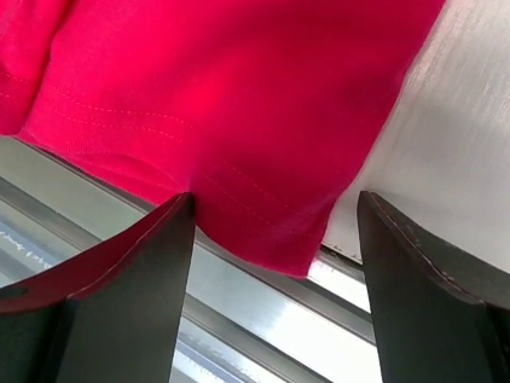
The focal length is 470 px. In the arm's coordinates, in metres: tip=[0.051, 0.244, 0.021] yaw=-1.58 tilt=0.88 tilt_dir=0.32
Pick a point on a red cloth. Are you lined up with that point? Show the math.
Red cloth: pixel (203, 25)
Where the gripper would land if it went straight down: (278, 200)
Error right in the picture ≈ -0.022 m
Error up in the picture ≈ 0.056 m
Picture right, in the arm's axes = (cos(yaw), sin(yaw)) = (cos(-1.58), sin(-1.58)) = (-0.009, -1.000)
Picture up, in the arm's axes = (-sin(yaw), cos(yaw)) = (1.000, -0.009)
Move = error right * picture right + error up * picture up = -0.022 * (-0.009, -1.000) + 0.056 * (1.000, -0.009) = (0.056, 0.021) m
Goal = tip + move = (0.051, 0.244) + (0.056, 0.021) = (0.107, 0.265) m
Length of the move = sqrt(0.056^2 + 0.021^2) = 0.060 m
Lined up (within 0.02 m)? 0.060 >= 0.02, so no
